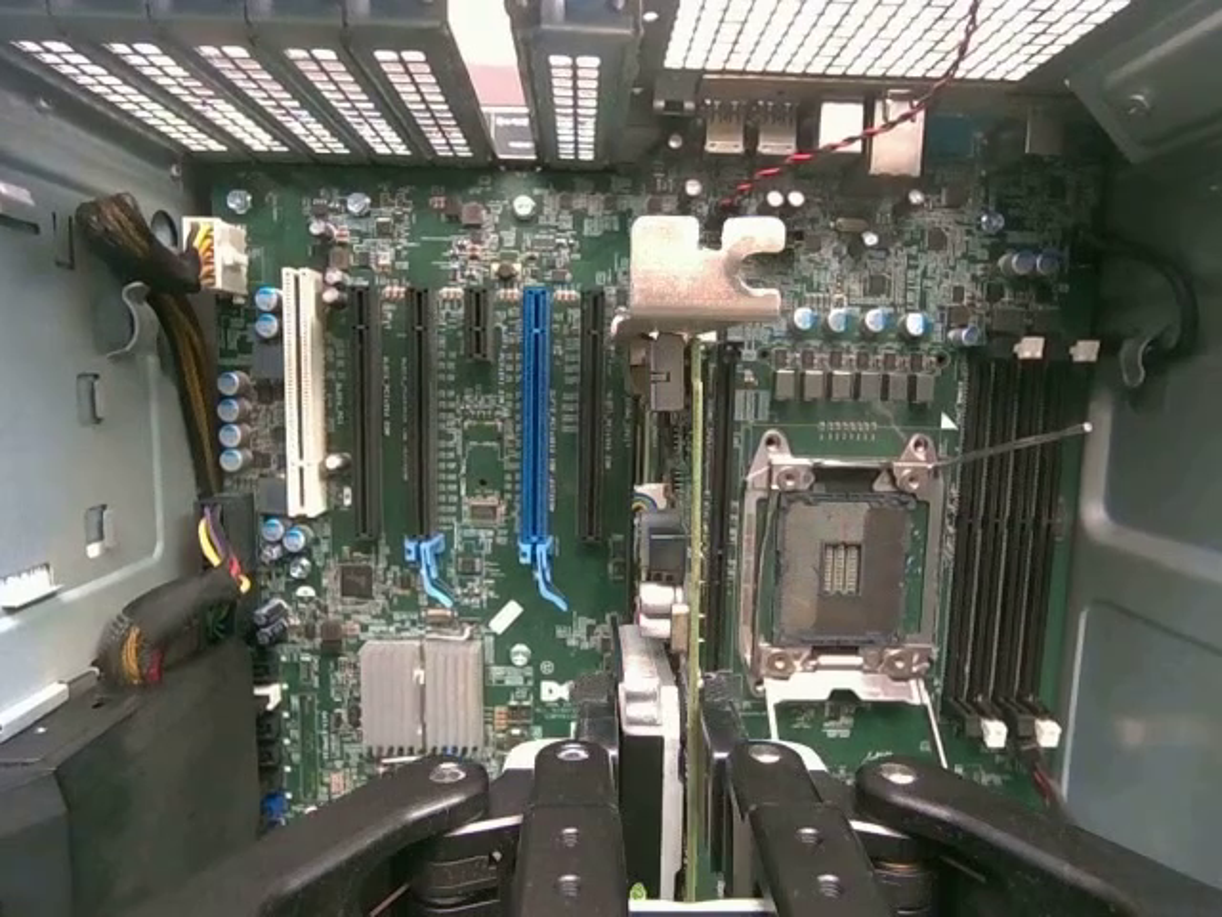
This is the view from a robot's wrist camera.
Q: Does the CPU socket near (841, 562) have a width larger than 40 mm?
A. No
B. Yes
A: B
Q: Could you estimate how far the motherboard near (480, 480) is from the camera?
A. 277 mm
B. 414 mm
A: A
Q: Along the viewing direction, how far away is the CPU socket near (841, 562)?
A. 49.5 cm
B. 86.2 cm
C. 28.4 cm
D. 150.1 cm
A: C
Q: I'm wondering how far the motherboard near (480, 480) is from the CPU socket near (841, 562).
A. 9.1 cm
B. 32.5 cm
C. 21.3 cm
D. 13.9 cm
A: D
